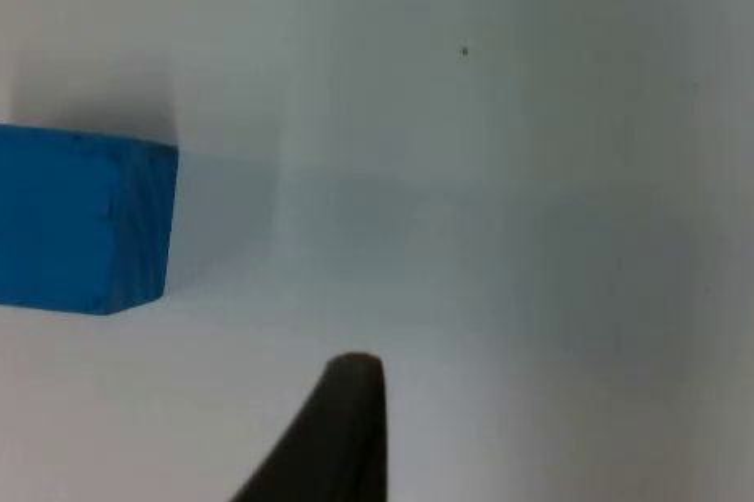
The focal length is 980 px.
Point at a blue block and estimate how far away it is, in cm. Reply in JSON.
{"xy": [54, 217], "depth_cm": 26.7}
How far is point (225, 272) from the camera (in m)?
0.313
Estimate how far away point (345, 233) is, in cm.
31.2
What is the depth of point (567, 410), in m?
0.306
